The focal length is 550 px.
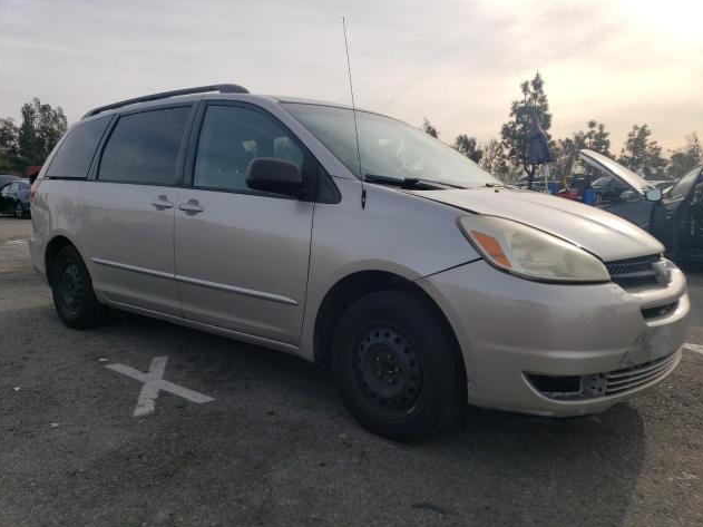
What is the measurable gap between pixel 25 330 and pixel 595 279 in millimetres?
4411

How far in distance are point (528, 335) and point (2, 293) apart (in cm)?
596

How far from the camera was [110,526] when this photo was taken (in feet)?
6.54

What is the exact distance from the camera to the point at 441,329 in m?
2.40

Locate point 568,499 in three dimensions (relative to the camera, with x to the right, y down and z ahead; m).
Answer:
(0.86, 0.93, 2.19)

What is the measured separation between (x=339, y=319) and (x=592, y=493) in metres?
1.37

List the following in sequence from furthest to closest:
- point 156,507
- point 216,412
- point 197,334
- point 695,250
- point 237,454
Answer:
point 695,250
point 197,334
point 216,412
point 237,454
point 156,507

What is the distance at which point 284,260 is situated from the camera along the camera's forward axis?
2.89 m

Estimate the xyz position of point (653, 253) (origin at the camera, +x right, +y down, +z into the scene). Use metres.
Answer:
(1.46, -0.05, 2.68)

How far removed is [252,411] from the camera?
9.82ft

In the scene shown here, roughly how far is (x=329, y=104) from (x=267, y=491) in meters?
2.40

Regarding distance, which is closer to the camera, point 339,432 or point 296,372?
point 339,432

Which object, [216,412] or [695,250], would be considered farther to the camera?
[695,250]

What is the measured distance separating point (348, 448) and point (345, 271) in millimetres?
828

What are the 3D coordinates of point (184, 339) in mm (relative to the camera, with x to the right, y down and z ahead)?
(-1311, 594, 4337)

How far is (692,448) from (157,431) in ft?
8.43

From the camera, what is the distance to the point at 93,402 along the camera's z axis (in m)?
3.11

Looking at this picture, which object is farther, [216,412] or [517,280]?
[216,412]

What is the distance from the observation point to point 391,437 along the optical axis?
102 inches

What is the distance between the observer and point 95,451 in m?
2.55

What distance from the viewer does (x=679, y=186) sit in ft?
24.6

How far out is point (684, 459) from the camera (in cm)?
249

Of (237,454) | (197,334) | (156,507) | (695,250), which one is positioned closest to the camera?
(156,507)
